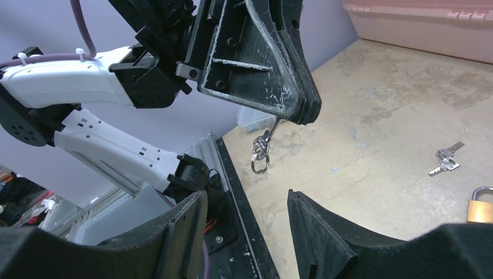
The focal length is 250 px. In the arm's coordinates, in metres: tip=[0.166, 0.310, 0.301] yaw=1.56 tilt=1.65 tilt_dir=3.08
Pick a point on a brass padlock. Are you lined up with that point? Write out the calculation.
Brass padlock: at (479, 208)
Spot straight below the gripper: below the image
Offset right in the image ≈ 0.173 m
Offset up in the image ≈ 0.084 m
Image right, in the arm's axes = (cos(yaw), sin(yaw)) = (cos(1.56), sin(1.56)) = (0.011, 1.000)
Image up, in the arm's axes = (-sin(yaw), cos(yaw)) = (-1.000, 0.011)
Move = offset right * image right + offset up * image up = 0.173 * (0.011, 1.000) + 0.084 * (-1.000, 0.011) = (-0.082, 0.174) m
New position = tip + move = (0.166, 0.310) + (-0.082, 0.174) = (0.084, 0.484) m
Length of the move = sqrt((-0.082)^2 + 0.174^2) = 0.192 m
Lined up (within 0.02 m)? 0.192 >= 0.02, so no
